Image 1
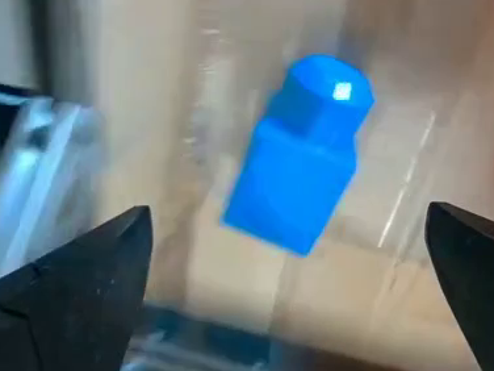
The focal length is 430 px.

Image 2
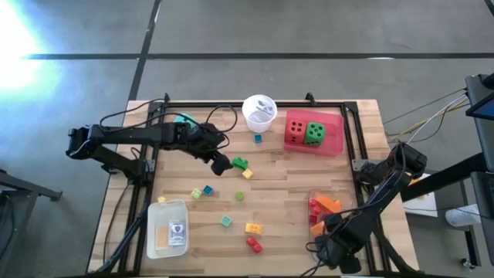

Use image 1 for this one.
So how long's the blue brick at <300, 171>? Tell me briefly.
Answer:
Somewhere around 2.4 inches.
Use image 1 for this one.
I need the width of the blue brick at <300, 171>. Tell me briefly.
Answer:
1.3 inches or so.
